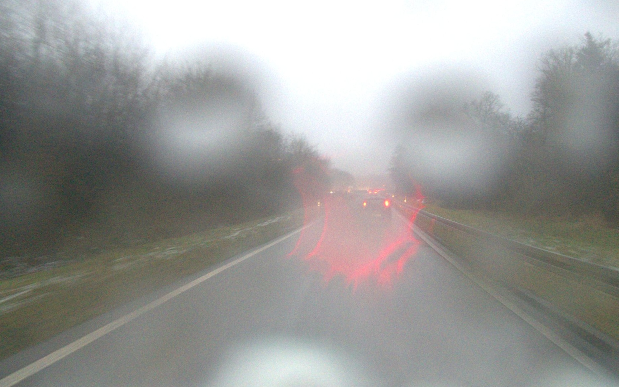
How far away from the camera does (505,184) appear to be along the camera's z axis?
54.5 metres

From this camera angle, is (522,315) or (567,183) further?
(567,183)

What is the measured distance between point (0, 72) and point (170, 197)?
583 inches

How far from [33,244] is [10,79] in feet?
14.4

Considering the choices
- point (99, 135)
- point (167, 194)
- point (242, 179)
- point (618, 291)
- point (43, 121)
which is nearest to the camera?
point (618, 291)

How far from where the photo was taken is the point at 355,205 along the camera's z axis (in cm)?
2977

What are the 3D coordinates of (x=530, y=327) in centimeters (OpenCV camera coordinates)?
(284, 165, 746)

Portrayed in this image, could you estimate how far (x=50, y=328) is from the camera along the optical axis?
6879 mm

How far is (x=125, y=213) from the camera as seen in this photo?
999 inches

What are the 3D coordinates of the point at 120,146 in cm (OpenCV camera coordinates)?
(-787, -187, 2405)

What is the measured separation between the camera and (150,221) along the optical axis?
83.6ft

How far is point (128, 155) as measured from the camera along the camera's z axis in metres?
25.7

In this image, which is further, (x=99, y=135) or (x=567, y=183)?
(x=567, y=183)

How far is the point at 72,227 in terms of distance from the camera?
65.3ft

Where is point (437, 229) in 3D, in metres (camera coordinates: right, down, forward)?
(5.28, 1.43, 23.91)

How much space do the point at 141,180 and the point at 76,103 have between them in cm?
582

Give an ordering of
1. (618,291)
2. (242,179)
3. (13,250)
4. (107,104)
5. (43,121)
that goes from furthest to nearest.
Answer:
(242,179), (107,104), (43,121), (13,250), (618,291)

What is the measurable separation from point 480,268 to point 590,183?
20147 millimetres

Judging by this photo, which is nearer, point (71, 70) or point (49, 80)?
point (49, 80)

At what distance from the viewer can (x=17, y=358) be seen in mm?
5540

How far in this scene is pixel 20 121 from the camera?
16155mm

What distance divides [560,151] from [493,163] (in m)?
26.9

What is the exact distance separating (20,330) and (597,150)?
26796 millimetres
